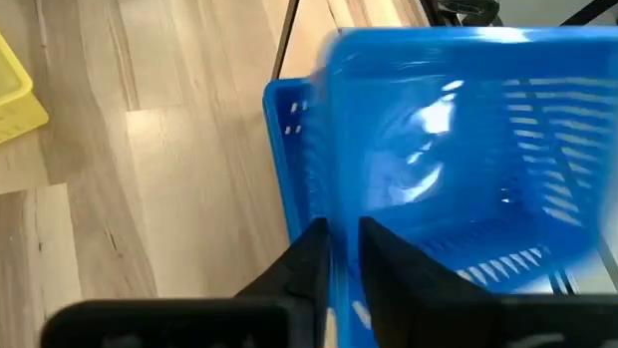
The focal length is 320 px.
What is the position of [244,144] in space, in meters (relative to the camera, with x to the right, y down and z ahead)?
(-0.052, -0.024, 0.263)

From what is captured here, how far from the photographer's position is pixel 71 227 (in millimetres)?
217

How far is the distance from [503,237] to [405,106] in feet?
0.324

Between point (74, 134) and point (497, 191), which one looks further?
point (74, 134)

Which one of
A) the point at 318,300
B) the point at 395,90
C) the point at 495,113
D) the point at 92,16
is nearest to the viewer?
the point at 318,300

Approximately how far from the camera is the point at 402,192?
0.174 meters

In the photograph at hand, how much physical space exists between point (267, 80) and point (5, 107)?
0.173 meters

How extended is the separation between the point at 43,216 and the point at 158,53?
0.482 feet

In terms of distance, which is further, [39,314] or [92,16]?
[92,16]

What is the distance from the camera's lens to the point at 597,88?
0.533ft

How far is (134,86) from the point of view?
0.831ft

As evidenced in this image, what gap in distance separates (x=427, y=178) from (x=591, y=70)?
97 millimetres

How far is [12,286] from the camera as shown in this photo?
20.0cm

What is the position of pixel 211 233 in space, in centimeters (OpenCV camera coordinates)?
(-7.1, 4.4, 23.8)

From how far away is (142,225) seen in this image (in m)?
0.228

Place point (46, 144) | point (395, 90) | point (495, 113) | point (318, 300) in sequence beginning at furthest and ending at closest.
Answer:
1. point (46, 144)
2. point (495, 113)
3. point (395, 90)
4. point (318, 300)

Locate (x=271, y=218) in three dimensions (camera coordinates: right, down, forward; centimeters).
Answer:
(-2.9, 3.5, 25.1)

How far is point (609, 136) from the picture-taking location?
6.51 inches

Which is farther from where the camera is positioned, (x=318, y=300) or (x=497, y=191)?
(x=497, y=191)

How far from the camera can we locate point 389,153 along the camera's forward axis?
16.5 cm

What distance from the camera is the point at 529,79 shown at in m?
0.172

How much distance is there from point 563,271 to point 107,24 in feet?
1.180

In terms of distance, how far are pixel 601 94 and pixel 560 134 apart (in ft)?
0.085
